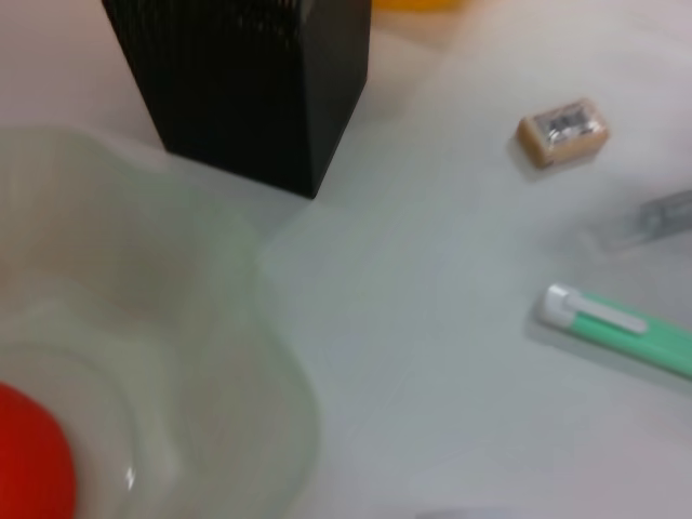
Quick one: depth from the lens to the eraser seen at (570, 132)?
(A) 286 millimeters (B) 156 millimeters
A
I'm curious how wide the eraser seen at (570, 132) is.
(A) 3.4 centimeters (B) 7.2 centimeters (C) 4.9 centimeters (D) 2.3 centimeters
D
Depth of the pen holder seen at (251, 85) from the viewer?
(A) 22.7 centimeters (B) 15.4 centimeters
A
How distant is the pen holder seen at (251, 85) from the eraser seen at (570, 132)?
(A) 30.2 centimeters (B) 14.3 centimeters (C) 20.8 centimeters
B
